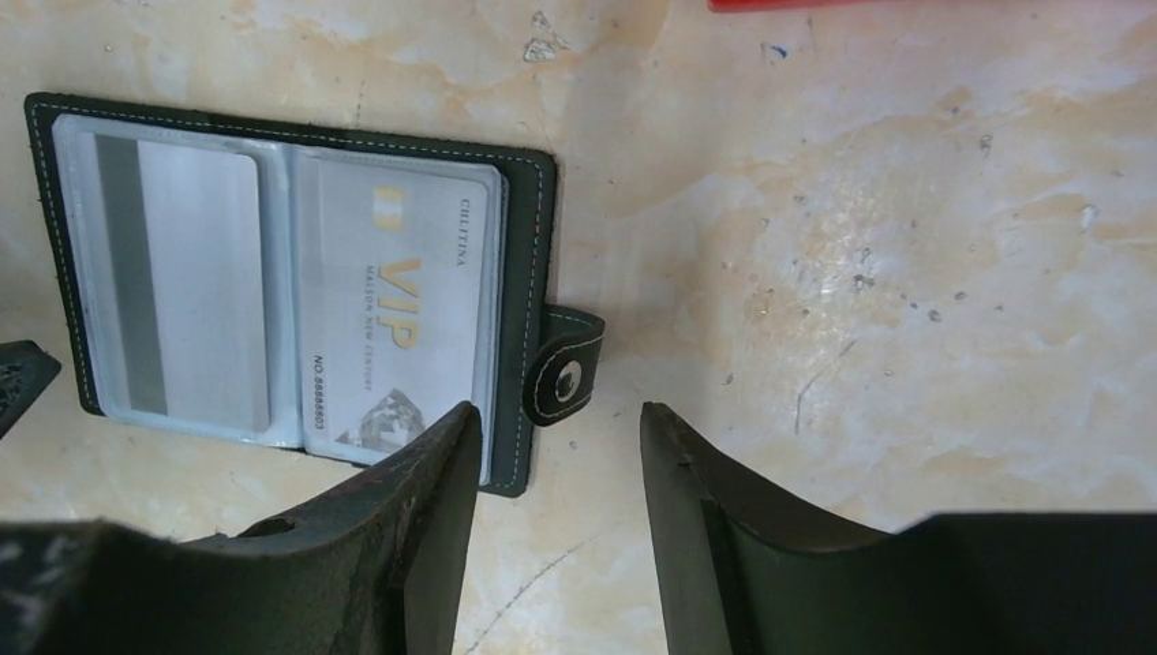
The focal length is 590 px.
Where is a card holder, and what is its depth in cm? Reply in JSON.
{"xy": [303, 262], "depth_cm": 16.8}
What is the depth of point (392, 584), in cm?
7.6
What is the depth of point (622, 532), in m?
0.187
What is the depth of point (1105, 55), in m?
0.130
